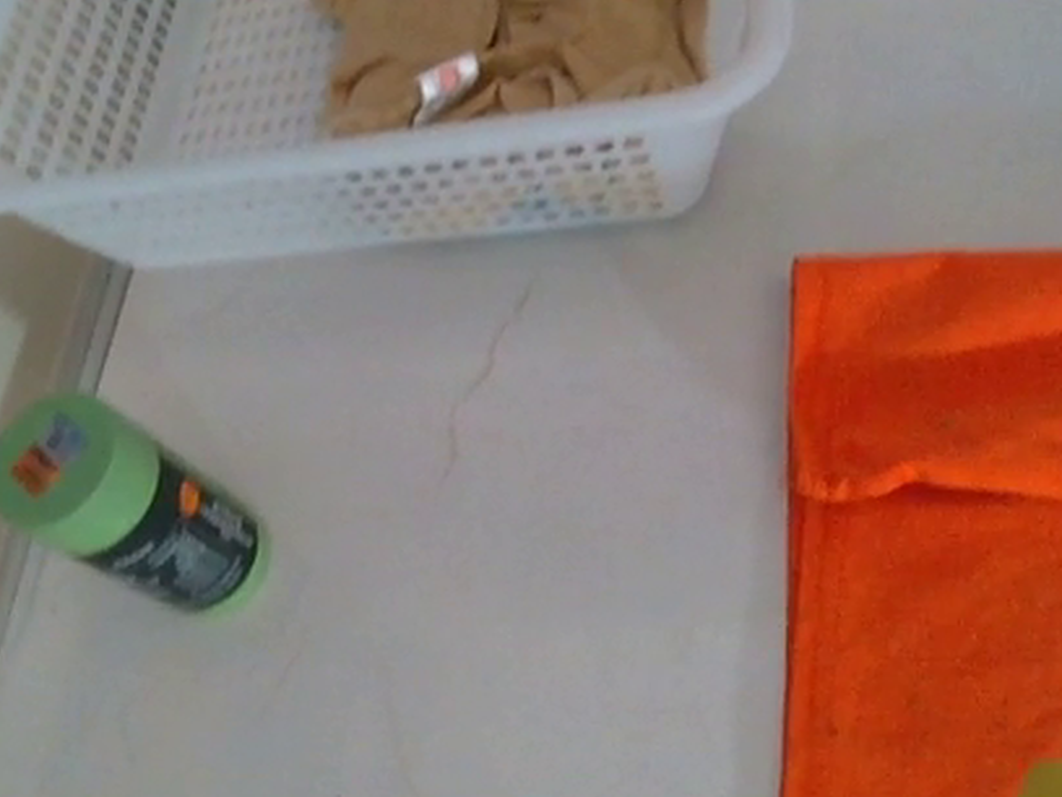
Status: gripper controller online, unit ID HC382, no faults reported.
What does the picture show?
A pale, veined surface holds a green bottle with a dark label, a white perforated basket with brown fabric in it, and a piece of orange cloth.
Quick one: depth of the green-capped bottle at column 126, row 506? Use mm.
330 millimetres
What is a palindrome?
A palindrome is a word or phrase that reads the same forwards and backwards, such as "level".
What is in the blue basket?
The basket is white, not blue, and it holds brown fabric.
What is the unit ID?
HC382
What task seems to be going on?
Possibly folding or sorting laundry
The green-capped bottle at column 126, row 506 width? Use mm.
45 millimetres
